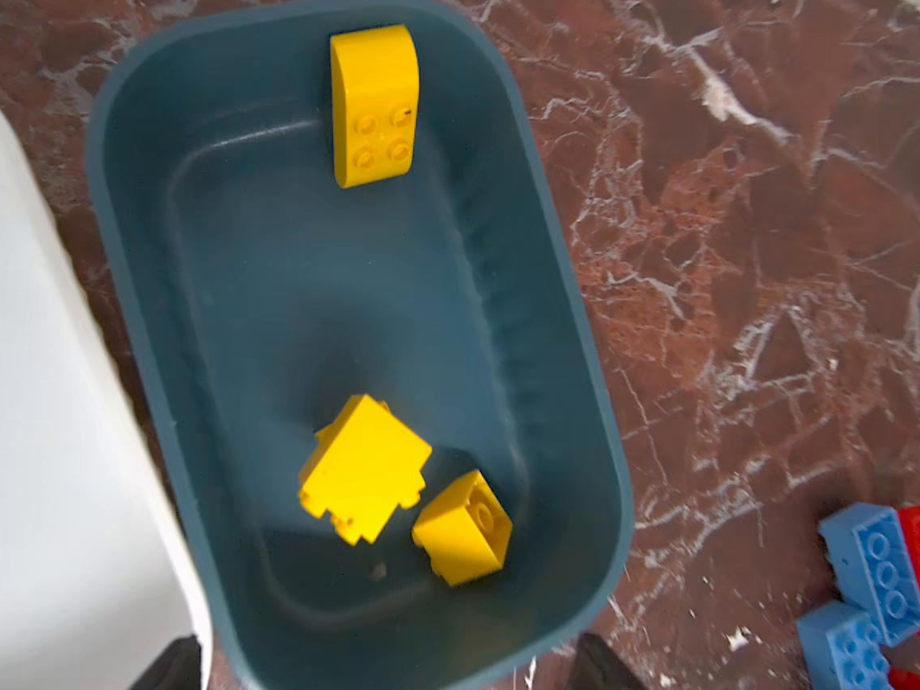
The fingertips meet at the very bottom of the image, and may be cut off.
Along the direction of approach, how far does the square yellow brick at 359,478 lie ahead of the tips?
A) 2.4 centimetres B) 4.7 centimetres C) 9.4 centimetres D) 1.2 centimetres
C) 9.4 centimetres
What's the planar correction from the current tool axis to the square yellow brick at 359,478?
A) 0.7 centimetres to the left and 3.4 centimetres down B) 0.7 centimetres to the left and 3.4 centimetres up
A) 0.7 centimetres to the left and 3.4 centimetres down
